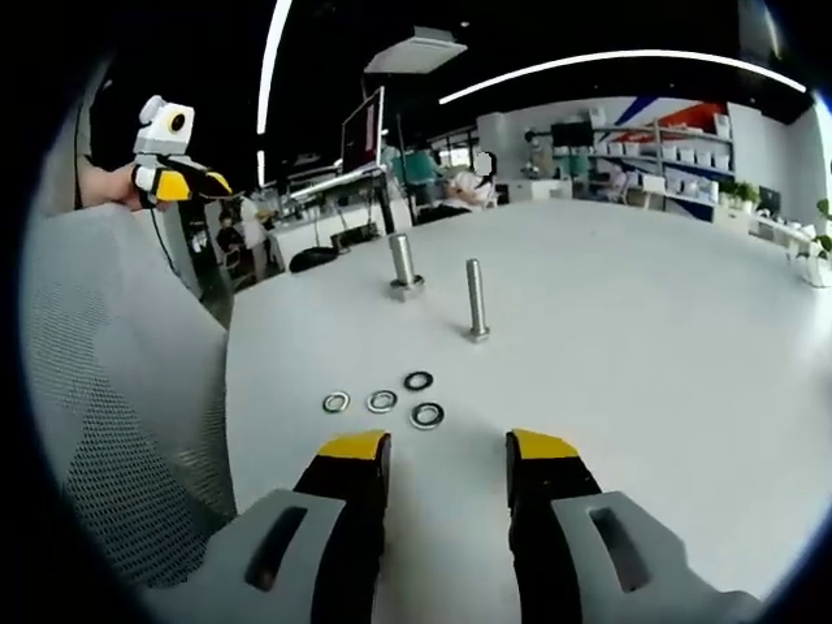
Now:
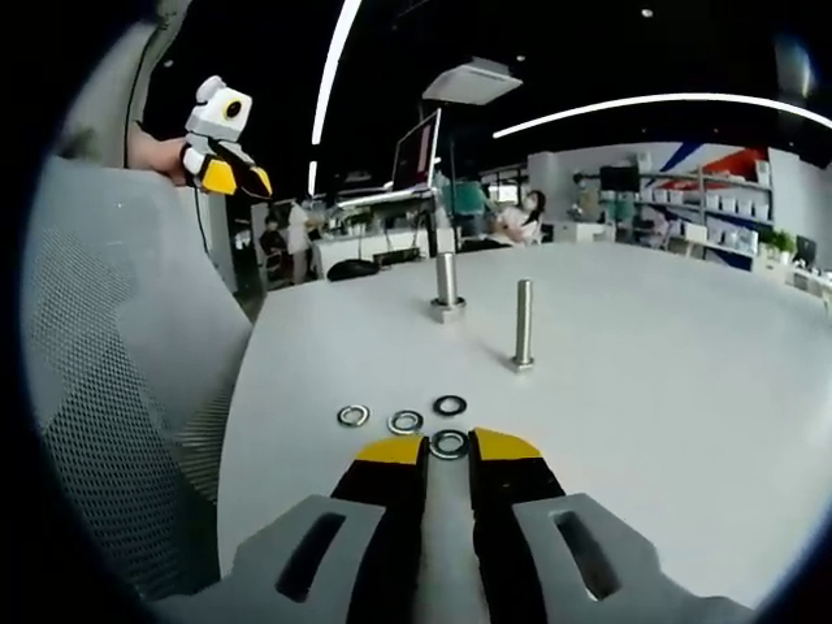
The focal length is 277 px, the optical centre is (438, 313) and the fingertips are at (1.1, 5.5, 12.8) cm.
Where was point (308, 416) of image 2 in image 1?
[294, 410]
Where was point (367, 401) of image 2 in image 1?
[345, 386]
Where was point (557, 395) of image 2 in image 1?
[514, 361]
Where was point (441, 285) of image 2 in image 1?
[398, 267]
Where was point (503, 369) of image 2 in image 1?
[463, 341]
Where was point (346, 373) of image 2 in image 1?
[321, 363]
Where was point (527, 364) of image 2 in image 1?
[483, 334]
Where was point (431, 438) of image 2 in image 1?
[407, 414]
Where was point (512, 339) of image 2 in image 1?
[468, 314]
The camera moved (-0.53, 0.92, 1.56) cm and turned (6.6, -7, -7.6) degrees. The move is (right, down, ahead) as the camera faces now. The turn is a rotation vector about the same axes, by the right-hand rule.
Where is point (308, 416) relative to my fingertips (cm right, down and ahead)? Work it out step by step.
Match in image 1: (294, 410)
Lens distortion: too large to triangulate
Depth by eye ≈ 14.0 cm
Right of the camera ≈ -7.5 cm
Down from the camera ≈ 6.0 cm
From the fingertips = (right, down, depth) − fingertips = (-7.5, 6.0, 14.0) − (1.1, 5.5, 12.8) = (-8.6, 0.5, 1.2) cm
Between the fingers? no
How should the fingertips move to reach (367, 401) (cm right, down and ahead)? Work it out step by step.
Match in image 1: (345, 386)
Lens distortion: small
With the camera's turn undone = (345, 386) rotated by (-6.6, 7, 7.6) degrees = (368, 407)
Disparity in y = 407 − 401 = 6 px, too small to triangulate
Depth by eye ≈ 15.4 cm
Right of the camera ≈ -4.2 cm
Down from the camera ≈ 5.2 cm
From the fingertips = (right, down, depth) − fingertips = (-4.2, 5.2, 15.4) − (1.1, 5.5, 12.8) = (-5.3, -0.3, 2.6) cm
Between the fingers? no
